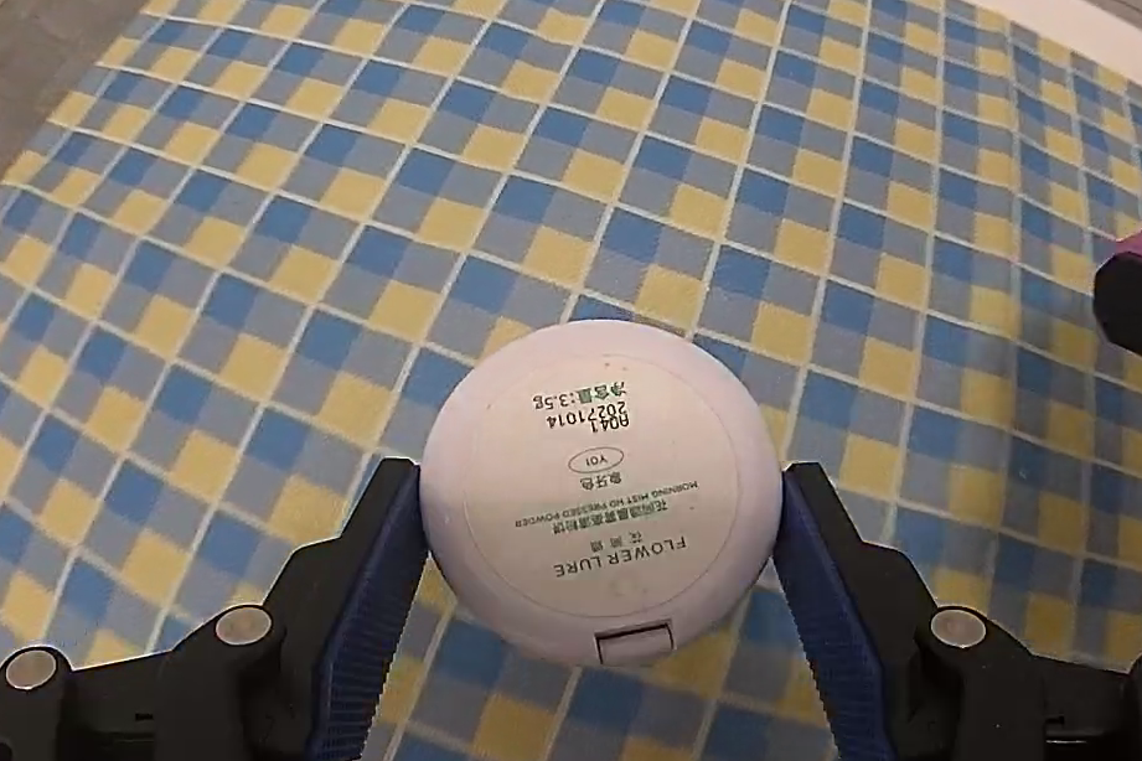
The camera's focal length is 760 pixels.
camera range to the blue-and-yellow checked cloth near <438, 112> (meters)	0.21
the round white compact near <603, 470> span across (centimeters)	5
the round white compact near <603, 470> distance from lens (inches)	4
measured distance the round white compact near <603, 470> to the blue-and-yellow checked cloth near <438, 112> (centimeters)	14
